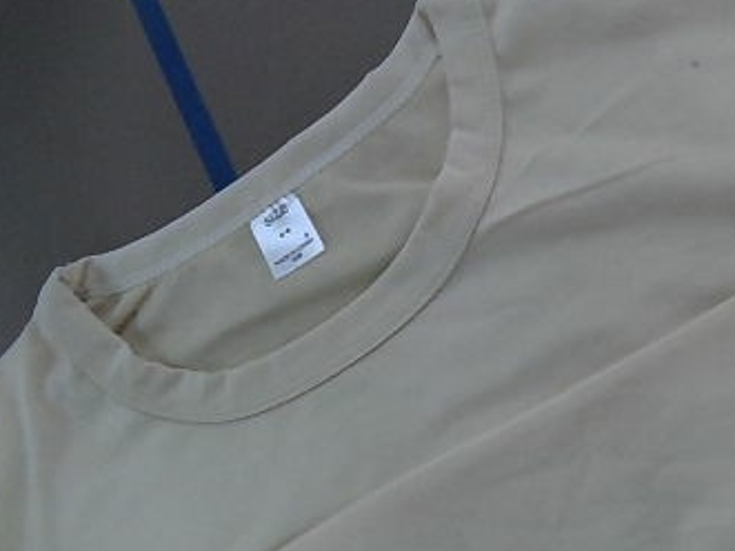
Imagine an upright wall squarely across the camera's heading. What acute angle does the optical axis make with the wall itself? 26 degrees
